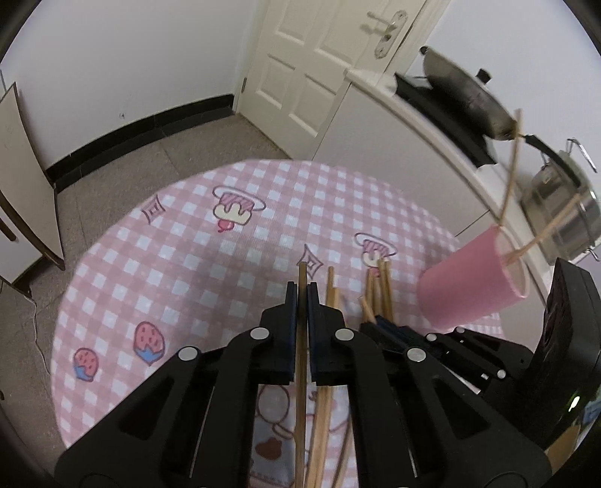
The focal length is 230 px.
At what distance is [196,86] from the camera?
1134 mm

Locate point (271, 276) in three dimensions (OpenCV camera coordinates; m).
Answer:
(-0.026, 0.037, 0.190)

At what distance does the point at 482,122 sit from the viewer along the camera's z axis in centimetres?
35.9

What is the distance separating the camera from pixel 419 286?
0.232 m

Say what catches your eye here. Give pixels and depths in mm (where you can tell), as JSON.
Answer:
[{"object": "white counter", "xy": [376, 113], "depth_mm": 406}, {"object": "dark wok", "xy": [466, 98], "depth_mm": 344}, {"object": "pink cup", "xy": [470, 285], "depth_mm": 167}, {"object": "table", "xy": [188, 240], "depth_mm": 181}, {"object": "steel pot", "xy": [554, 193]}, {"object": "white door", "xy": [312, 64], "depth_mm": 918}]

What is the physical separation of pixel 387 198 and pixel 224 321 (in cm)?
24.8

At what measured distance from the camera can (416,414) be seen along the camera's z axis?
0.148ft

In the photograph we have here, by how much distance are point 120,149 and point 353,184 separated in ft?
4.597

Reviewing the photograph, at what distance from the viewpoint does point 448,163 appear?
35.6 cm

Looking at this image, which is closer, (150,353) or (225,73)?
(150,353)

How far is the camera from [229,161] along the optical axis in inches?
46.69

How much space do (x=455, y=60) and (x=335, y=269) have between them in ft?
2.845

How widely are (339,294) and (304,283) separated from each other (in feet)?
0.275

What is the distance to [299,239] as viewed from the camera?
21.8 centimetres

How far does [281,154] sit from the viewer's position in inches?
53.15

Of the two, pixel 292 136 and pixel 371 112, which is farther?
pixel 292 136

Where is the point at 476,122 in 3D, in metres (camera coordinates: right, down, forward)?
(0.392, -0.248, 0.373)
